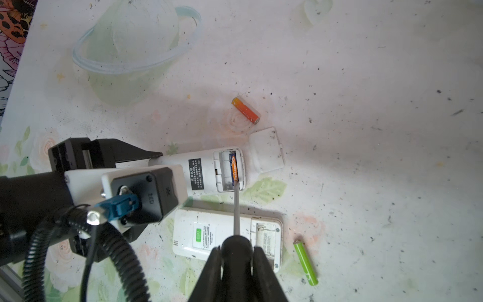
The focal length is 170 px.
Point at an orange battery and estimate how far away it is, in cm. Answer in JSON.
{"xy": [240, 106], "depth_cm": 22.1}
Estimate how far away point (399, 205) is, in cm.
17.4
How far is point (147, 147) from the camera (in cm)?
26.5
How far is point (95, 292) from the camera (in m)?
0.271
